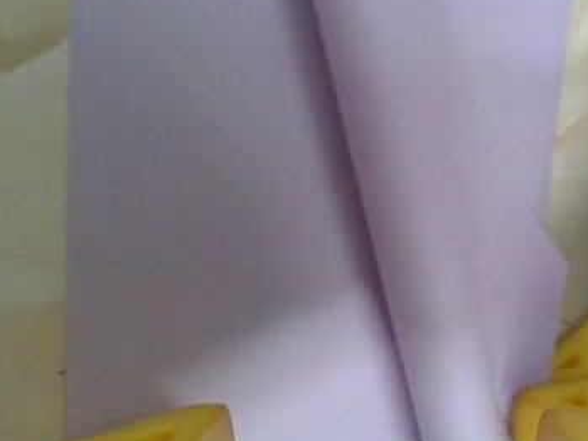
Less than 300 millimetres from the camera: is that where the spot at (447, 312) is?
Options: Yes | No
Yes
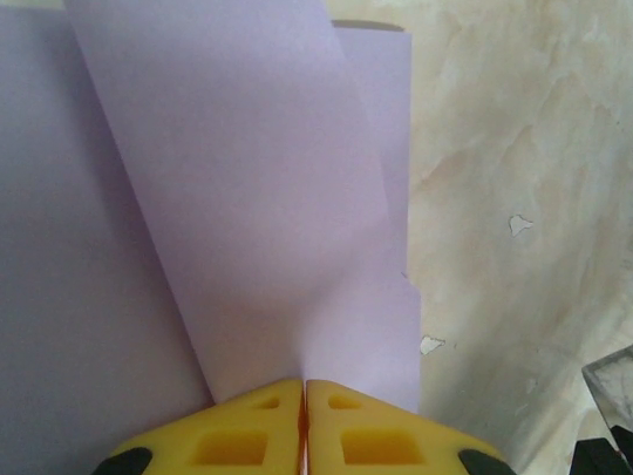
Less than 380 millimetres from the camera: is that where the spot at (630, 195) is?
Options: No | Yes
Yes
